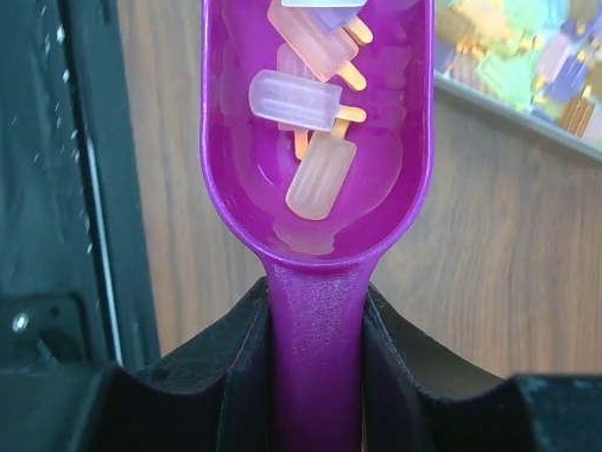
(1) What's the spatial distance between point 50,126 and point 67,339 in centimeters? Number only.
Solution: 13.8
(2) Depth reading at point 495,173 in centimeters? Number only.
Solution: 29.3
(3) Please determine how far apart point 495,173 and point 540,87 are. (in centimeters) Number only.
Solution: 5.6
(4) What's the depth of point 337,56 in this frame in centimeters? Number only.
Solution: 12.0
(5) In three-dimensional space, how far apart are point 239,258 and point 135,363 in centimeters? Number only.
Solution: 11.3
